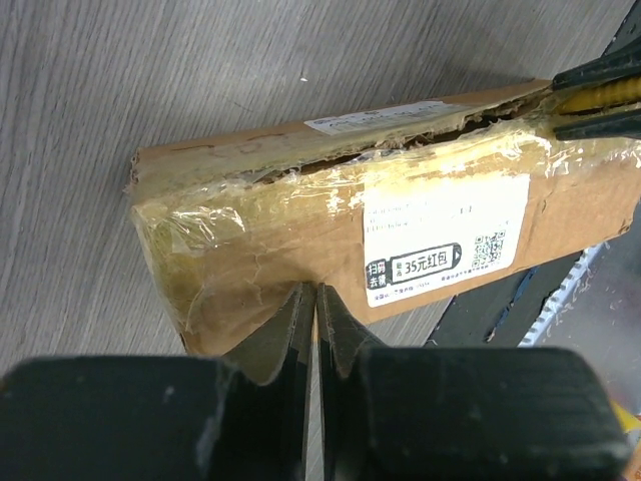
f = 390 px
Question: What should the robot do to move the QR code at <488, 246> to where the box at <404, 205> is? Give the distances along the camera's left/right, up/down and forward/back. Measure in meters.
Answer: 0.041 left, 0.015 up, 0.023 back

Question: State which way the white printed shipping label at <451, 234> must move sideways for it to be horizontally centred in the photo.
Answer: left

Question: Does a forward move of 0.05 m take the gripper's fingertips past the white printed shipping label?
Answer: yes

